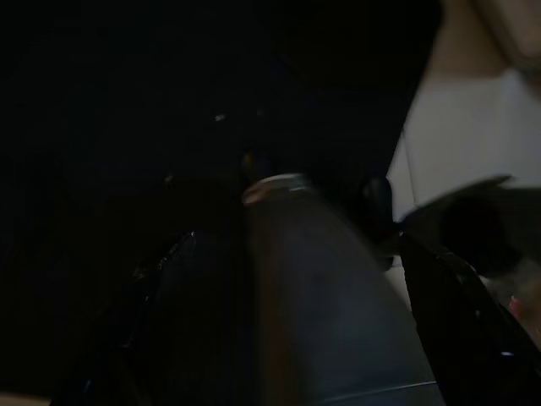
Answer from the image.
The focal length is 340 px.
Range to the surface at (376,179)? No need to be exact.
Answer: approx. 61 cm
Tell which is farther away: the surface at (172,281) or the surface at (358,180).
Answer: the surface at (358,180)
is the surface at (144,275) closer than 3.8 cm to the camera
Answer: no
How far does the surface at (245,122) lie from the point of view of this shot? No need to be exact.
Answer: approx. 57 cm
